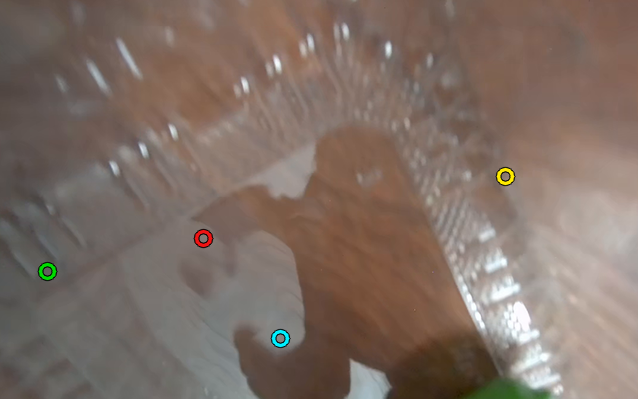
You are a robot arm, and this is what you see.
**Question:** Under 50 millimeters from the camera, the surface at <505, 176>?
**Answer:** No.

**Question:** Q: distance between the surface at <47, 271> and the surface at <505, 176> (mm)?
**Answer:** 87

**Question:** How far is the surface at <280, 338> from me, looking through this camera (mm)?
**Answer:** 83

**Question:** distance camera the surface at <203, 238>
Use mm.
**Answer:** 80

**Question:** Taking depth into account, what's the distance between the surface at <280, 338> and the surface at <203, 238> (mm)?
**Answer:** 24

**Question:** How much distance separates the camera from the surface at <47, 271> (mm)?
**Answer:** 87

